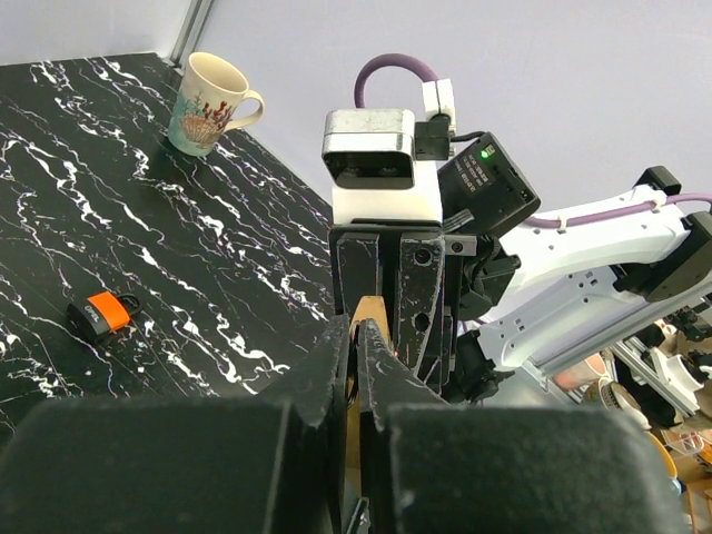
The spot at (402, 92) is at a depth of 31 in.
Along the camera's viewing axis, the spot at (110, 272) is 20 in out.
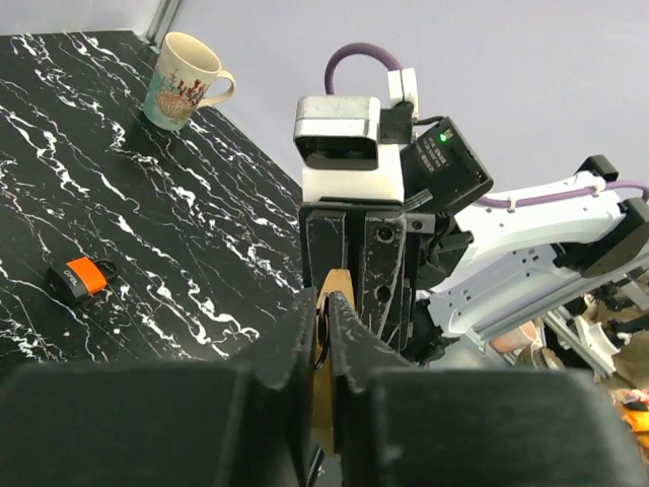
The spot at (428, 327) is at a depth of 24 in.
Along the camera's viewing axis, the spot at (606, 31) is 25 in out.
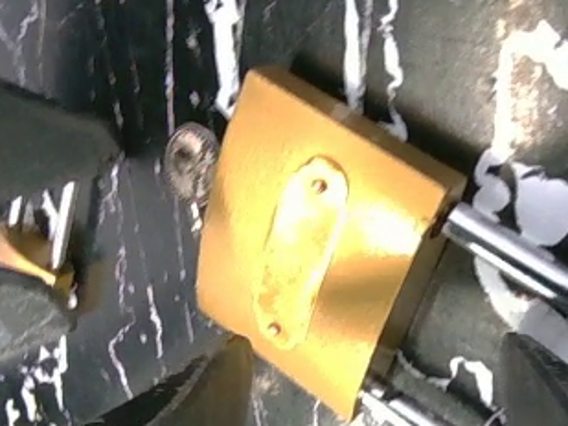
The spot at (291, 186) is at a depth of 6 in.
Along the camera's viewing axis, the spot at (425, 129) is 6 in out.
